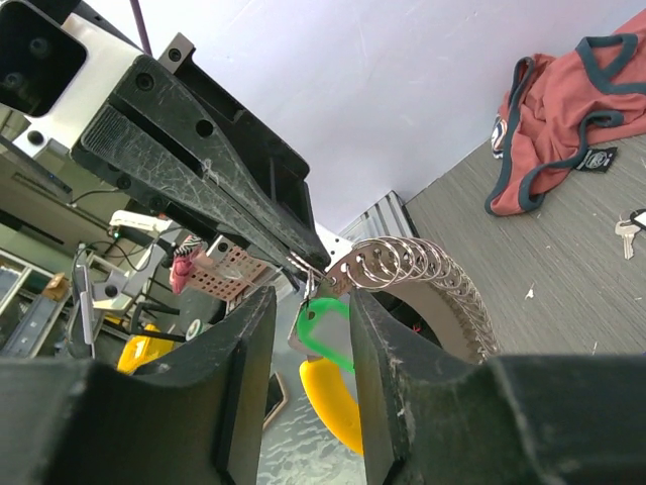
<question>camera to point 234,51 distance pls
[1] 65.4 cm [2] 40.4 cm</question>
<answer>1</answer>
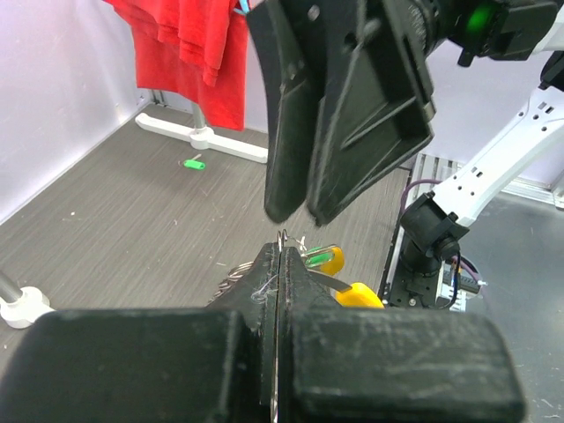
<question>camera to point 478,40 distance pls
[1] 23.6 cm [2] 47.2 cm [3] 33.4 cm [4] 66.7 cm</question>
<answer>1</answer>
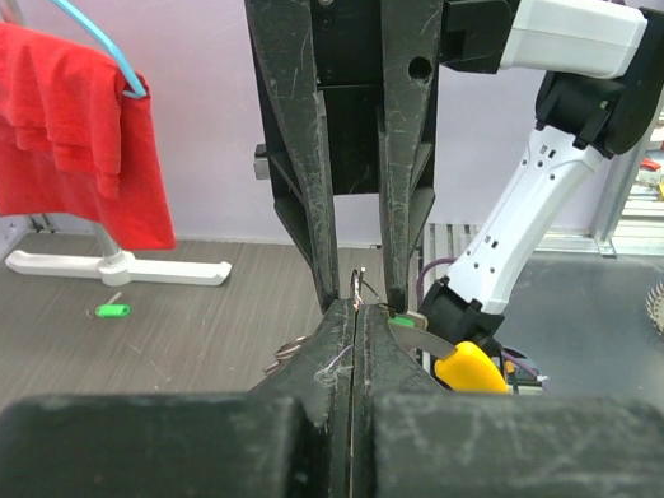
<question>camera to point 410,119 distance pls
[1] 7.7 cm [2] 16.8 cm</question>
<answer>2</answer>
